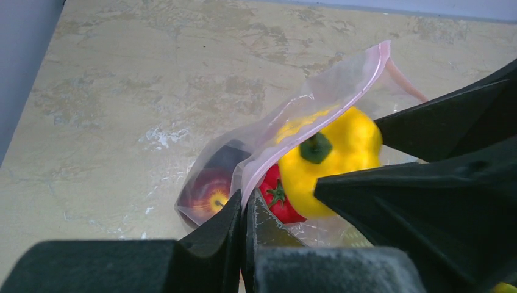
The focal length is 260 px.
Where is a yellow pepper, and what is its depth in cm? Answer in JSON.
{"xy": [339, 151], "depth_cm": 16.8}
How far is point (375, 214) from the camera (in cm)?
12.3
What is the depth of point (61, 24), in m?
0.494
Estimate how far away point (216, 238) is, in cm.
7.7
